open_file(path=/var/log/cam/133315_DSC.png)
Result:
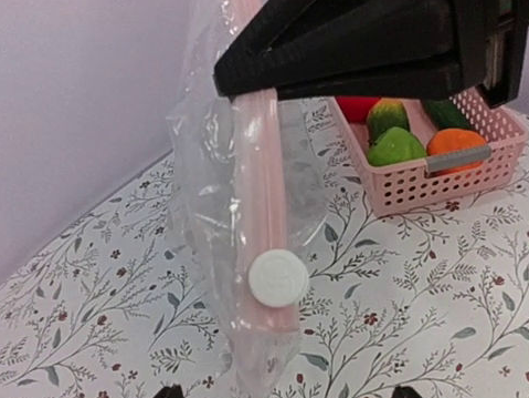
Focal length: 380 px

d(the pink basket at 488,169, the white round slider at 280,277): 39.5 cm.
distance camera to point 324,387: 31.0 cm.
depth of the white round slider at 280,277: 10.0 cm.
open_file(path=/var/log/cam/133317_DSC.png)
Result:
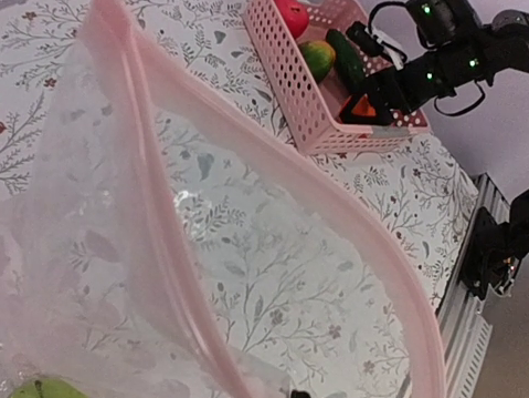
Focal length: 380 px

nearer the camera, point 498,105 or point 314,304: Point 314,304.
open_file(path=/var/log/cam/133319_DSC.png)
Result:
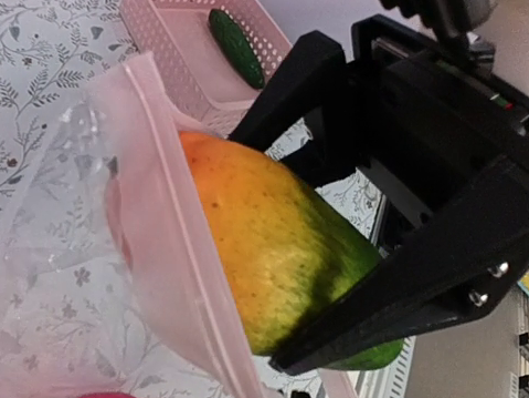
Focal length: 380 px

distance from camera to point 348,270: 10.0 cm.
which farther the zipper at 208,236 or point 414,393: Point 414,393.
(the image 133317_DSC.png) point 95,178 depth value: 33.9 cm.
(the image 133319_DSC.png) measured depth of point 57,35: 42.8 cm.
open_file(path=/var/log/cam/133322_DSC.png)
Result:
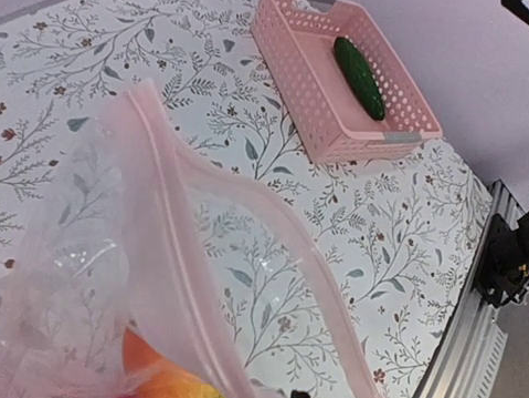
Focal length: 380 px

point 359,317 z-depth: 40.5 cm.
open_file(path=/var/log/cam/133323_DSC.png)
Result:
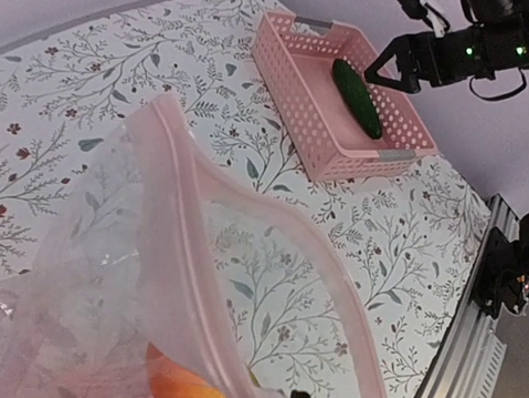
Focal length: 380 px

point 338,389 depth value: 37.0 cm.
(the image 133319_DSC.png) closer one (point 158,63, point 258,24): Point 158,63.
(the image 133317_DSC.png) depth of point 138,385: 28.7 cm.
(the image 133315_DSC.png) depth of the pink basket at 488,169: 39.1 cm.
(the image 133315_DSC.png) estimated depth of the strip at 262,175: 11.3 cm.
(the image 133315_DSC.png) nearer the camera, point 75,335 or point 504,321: Point 504,321.
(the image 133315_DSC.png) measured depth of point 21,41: 45.0 cm.
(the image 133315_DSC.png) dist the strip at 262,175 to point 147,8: 57.5 cm.
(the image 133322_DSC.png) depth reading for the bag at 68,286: 29.5 cm.
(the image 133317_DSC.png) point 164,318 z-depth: 31.4 cm.
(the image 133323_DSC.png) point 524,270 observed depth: 50.2 cm.
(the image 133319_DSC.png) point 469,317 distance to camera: 10.5 cm.
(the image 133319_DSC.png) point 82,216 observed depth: 34.0 cm.
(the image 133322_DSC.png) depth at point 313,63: 58.9 cm.
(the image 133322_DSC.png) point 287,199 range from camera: 44.0 cm.
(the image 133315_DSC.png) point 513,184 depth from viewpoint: 41.5 cm.
